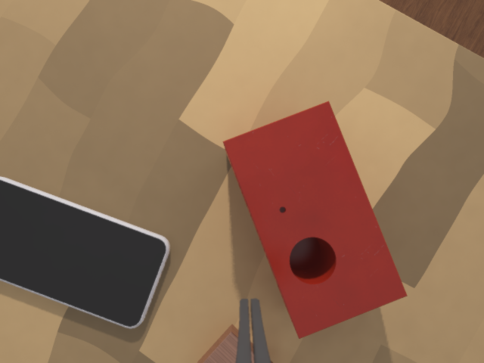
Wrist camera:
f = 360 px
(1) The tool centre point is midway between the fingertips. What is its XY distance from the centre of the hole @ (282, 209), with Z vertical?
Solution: ~40 millimetres.
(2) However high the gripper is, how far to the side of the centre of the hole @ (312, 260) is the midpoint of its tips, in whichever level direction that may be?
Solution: ~43 millimetres.
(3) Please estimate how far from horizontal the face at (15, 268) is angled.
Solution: ~0 degrees.
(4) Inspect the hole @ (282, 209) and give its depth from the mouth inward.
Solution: ~5 millimetres.
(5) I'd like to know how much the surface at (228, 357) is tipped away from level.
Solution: ~0 degrees.
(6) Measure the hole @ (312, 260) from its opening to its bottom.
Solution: ~45 millimetres.
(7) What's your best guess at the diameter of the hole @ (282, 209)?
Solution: ~4 millimetres.
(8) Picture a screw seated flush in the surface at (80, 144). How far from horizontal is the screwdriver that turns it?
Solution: ~90 degrees.
